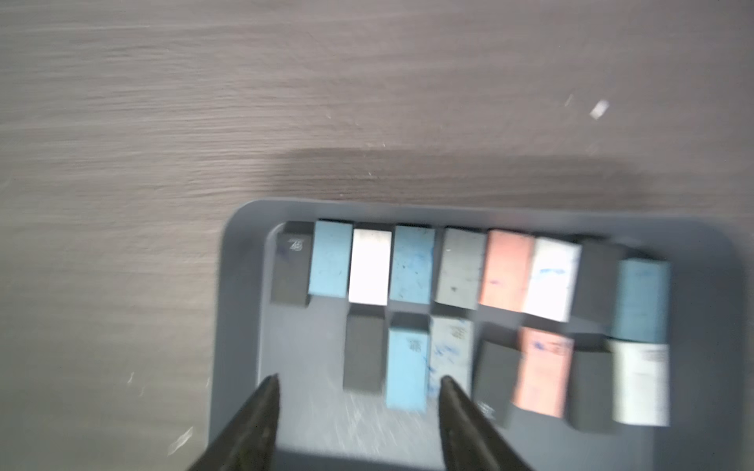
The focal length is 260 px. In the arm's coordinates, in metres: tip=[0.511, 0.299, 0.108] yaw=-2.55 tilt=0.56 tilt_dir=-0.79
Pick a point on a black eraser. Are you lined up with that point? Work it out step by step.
Black eraser: pixel (362, 351)
Spot straight below the gripper: (380, 332)
Offset right in the image ≈ -0.011 m
Offset up in the image ≈ -0.012 m
Image right, in the arm's axes = (cos(yaw), sin(yaw)) = (cos(-2.55), sin(-2.55)) = (-0.830, -0.558)
Image up, in the arm's axes = (-sin(yaw), cos(yaw)) = (0.558, -0.830)
Move = offset right × image right + offset up × image up = -0.011 × (-0.830, -0.558) + (-0.012) × (0.558, -0.830) = (0.002, 0.016) m
Target = tip + move = (0.511, 0.299) + (0.002, 0.016) = (0.513, 0.315) m
Length of the move = √(0.002² + 0.016²) = 0.016 m
Lined up (within 0.02 m)? 0.016 < 0.02, so yes
